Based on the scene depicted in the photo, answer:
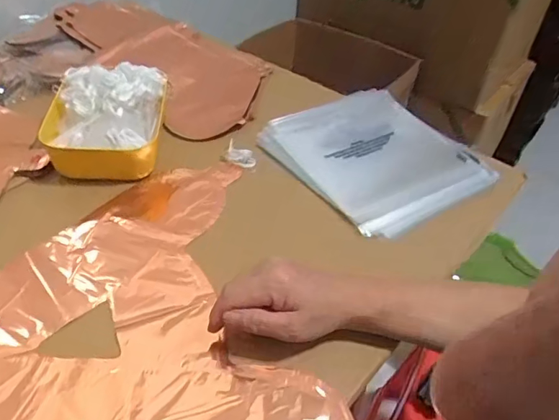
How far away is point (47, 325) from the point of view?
0.430m

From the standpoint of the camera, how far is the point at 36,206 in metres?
0.543

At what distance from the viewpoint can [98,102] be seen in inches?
22.42

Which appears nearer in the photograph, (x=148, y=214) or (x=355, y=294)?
(x=355, y=294)

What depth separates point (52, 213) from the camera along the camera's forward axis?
21.28 inches

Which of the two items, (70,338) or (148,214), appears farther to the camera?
(148,214)

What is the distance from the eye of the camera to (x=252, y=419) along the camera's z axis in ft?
1.260

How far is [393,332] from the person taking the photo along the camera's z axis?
0.428 m

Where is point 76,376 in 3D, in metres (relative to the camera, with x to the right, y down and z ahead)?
(-0.172, 0.141, 0.395)

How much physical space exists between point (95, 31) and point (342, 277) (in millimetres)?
632

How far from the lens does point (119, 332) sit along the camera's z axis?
1.418 feet

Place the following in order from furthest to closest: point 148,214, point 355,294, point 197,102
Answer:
1. point 197,102
2. point 148,214
3. point 355,294

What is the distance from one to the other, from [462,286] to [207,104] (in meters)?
0.451

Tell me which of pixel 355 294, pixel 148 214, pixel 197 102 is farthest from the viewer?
pixel 197 102

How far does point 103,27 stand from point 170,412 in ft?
2.188

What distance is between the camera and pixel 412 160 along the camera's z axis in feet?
2.071

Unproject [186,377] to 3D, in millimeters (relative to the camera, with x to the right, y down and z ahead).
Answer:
(-79, 143, 404)

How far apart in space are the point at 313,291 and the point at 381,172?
0.851ft

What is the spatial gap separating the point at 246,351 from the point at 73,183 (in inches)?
12.11

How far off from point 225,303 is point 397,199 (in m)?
0.279

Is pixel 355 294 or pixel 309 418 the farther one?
pixel 355 294

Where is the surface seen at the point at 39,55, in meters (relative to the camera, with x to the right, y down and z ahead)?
(-0.377, -0.244, 0.727)

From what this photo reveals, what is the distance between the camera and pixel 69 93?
581 millimetres
